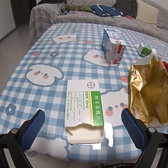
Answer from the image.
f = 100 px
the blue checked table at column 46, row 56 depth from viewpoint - 27.5 cm
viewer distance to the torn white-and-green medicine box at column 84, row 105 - 15.7 cm
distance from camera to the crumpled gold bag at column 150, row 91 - 16.3 cm
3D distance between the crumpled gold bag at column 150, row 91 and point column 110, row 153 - 14.1 cm
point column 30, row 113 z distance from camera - 16.4 cm
